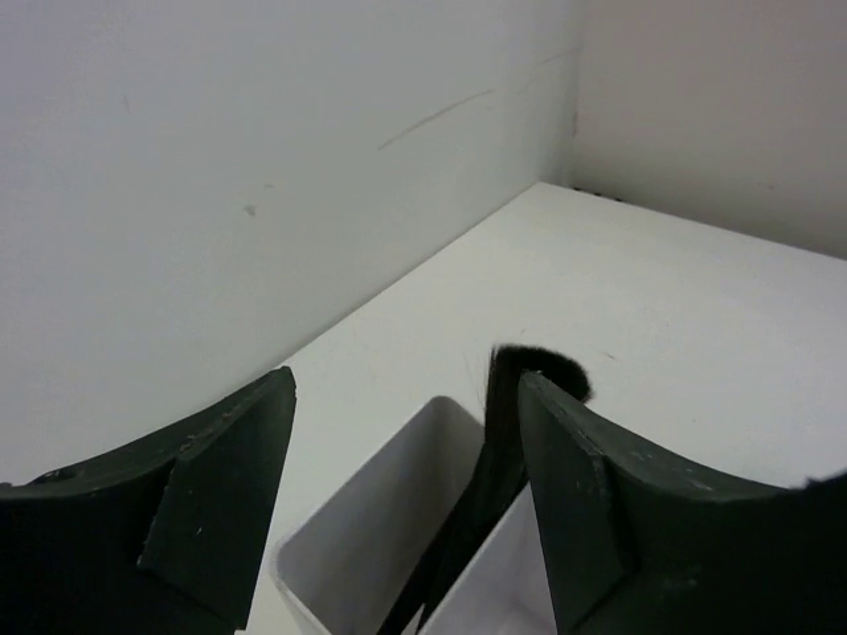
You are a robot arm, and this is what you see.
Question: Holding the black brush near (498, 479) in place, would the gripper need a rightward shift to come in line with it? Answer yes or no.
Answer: yes

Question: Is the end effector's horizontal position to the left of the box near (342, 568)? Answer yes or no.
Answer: no

